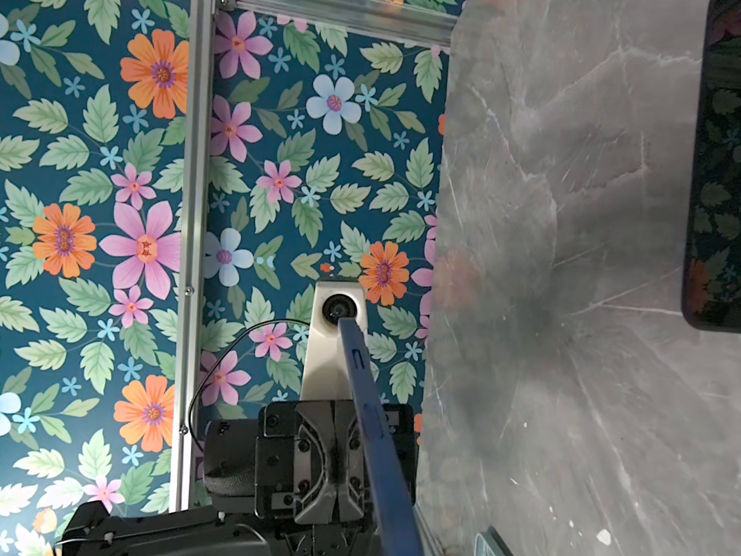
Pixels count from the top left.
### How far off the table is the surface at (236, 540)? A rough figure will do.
23 cm

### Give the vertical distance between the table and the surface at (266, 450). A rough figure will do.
21 cm

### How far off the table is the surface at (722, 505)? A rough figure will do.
0 cm

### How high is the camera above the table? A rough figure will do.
18 cm

